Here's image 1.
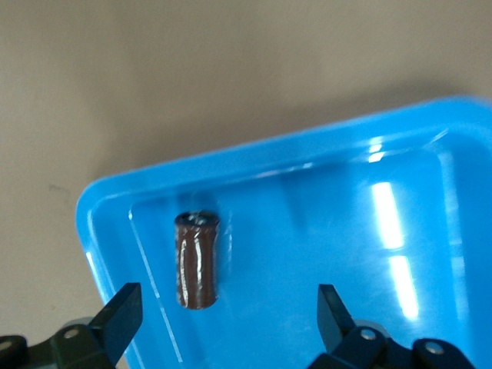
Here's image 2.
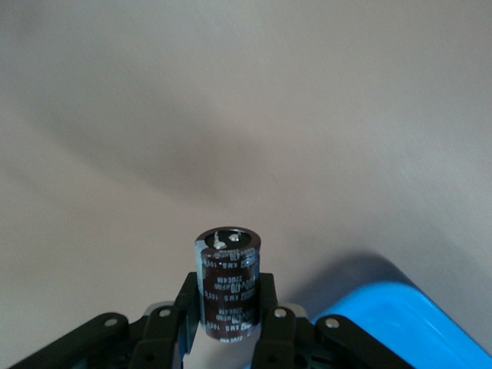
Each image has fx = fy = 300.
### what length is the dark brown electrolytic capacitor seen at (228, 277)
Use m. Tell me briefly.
I'd guess 0.05m.

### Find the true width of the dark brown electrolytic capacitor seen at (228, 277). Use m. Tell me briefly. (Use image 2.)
The dark brown electrolytic capacitor seen at (228, 277): about 0.03m.

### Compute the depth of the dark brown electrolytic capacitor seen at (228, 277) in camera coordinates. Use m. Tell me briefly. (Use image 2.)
The depth is 0.13m.

